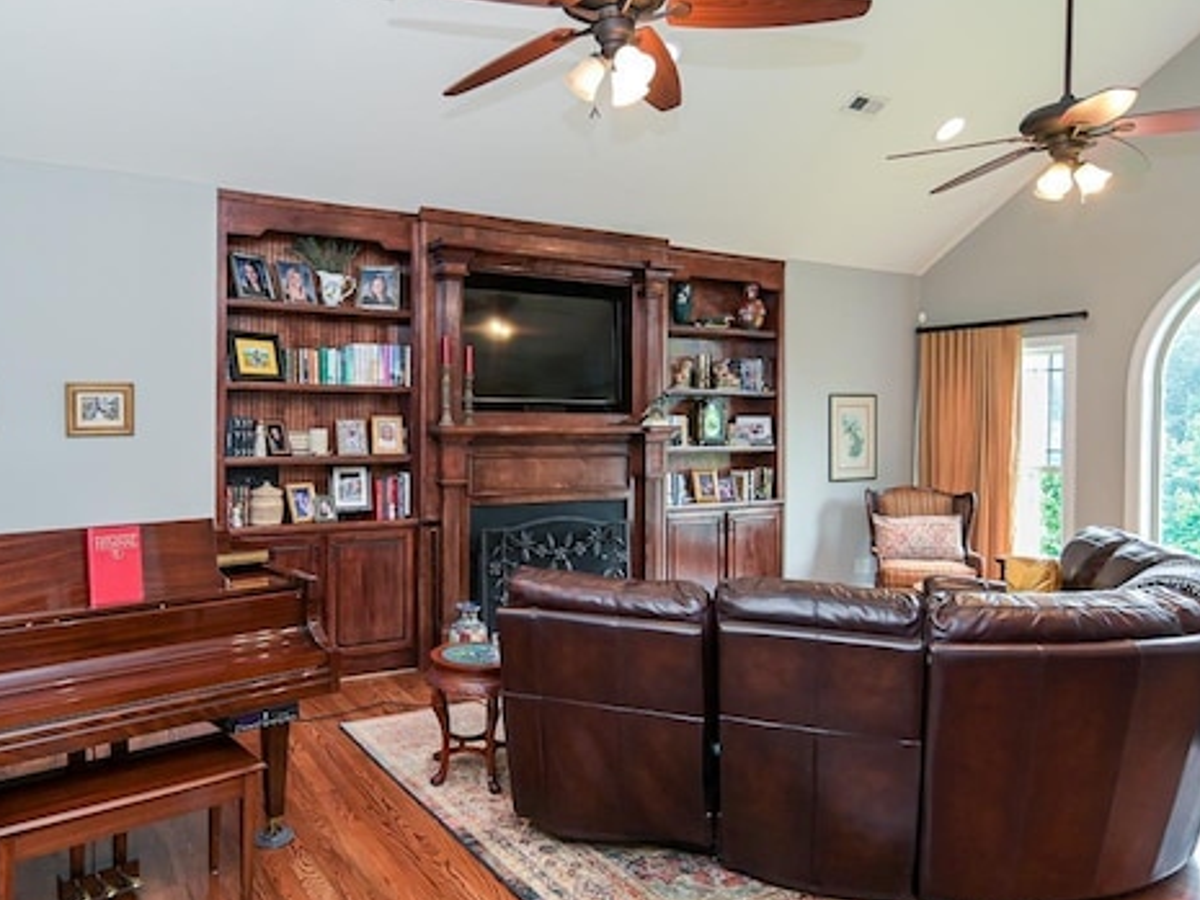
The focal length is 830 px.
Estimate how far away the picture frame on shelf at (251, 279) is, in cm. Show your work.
Edge pixels: (250, 252), (250, 299)
Real size ≈ 26.6 cm
Apparent size = 299 - 252 = 47 px
Depth = focal length * real size / apparent size = 830 * 26.6 / 47 = 469.7 cm
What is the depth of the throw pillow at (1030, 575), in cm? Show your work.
Edge pixels: (1001, 573), (1059, 573)
Real size ≈ 34.7 cm
Apparent size = 1059 - 1001 = 58 px
Depth = focal length * real size / apparent size = 830 * 34.7 / 58 = 496.6 cm
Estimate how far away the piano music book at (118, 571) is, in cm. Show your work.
Edge pixels: (115, 525), (115, 606)
Real size ≈ 24.4 cm
Apparent size = 606 - 525 = 81 px
Depth = focal length * real size / apparent size = 830 * 24.4 / 81 = 250.0 cm
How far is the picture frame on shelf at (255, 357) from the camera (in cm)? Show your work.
Edge pixels: (229, 356), (281, 356)
Real size ≈ 29.7 cm
Apparent size = 281 - 229 = 52 px
Depth = focal length * real size / apparent size = 830 * 29.7 / 52 = 474.1 cm
